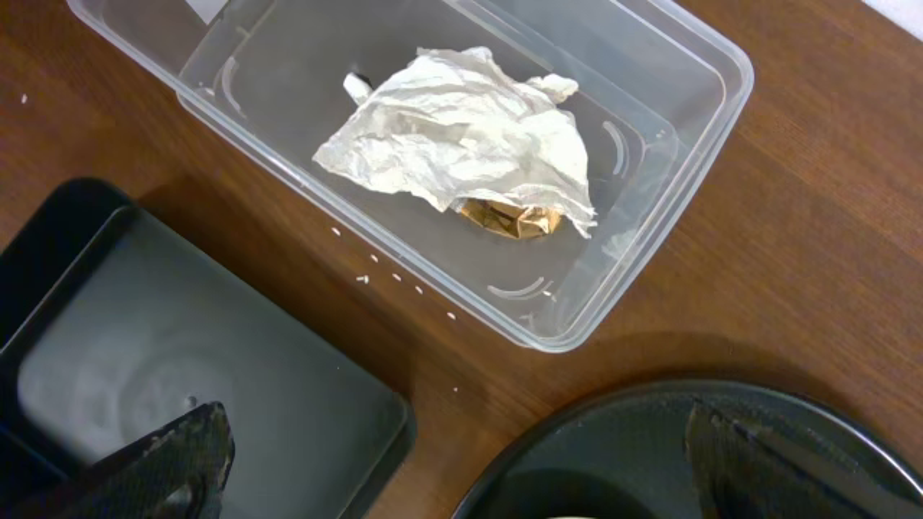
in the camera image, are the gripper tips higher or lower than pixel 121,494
higher
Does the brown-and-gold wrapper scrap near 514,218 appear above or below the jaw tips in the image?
above
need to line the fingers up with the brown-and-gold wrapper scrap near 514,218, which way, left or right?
right
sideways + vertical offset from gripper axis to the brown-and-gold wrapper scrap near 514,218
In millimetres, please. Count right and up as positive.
[32, -35]
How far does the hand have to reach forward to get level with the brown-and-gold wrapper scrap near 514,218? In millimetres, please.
210
